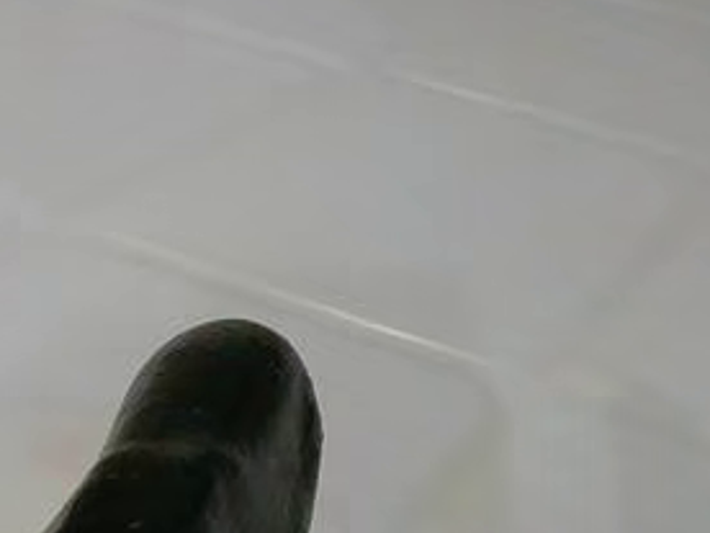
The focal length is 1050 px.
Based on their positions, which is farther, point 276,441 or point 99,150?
point 99,150

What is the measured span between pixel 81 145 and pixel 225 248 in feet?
0.187

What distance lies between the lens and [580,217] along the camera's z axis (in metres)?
0.244

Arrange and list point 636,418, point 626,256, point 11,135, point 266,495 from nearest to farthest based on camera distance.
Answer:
point 266,495, point 636,418, point 626,256, point 11,135

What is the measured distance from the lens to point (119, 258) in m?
0.224

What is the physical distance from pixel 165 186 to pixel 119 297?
44mm

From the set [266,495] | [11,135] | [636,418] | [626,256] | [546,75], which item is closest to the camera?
[266,495]

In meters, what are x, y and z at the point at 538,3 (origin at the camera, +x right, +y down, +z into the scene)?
(0.064, -0.090, 0.367)

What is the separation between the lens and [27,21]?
1.063 feet

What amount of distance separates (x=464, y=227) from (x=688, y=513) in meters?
0.094

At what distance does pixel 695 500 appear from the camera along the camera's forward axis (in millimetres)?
167

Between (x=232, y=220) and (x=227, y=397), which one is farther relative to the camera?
(x=232, y=220)

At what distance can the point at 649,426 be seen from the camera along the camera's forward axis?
183 millimetres

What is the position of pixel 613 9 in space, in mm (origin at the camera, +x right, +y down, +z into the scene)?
(90, -90, 367)

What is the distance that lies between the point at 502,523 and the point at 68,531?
0.105m

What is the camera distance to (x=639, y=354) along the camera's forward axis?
0.660 feet

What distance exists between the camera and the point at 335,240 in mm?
233

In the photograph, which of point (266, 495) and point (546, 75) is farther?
point (546, 75)

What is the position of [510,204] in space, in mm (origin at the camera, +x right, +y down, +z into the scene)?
(37, -14, 249)

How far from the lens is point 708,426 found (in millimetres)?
183

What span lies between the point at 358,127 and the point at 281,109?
0.070ft

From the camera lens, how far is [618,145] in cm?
27.7

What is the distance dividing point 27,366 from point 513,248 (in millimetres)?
101
